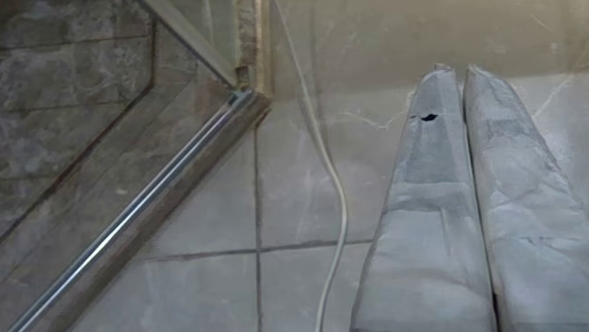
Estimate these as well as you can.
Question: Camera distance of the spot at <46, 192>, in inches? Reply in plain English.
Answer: Along the camera's viewing axis, the spot at <46, 192> is 27.2 inches out.

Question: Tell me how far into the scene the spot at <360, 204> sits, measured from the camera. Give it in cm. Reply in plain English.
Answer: The spot at <360, 204> appears at a camera distance of 66.5 centimetres.

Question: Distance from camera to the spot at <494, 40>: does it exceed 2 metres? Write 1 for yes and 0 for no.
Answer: 0

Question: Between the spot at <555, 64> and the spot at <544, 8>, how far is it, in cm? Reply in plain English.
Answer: From the spot at <544, 8> to the spot at <555, 64> it is 7.3 centimetres.

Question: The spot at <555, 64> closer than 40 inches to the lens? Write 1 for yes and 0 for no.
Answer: 1

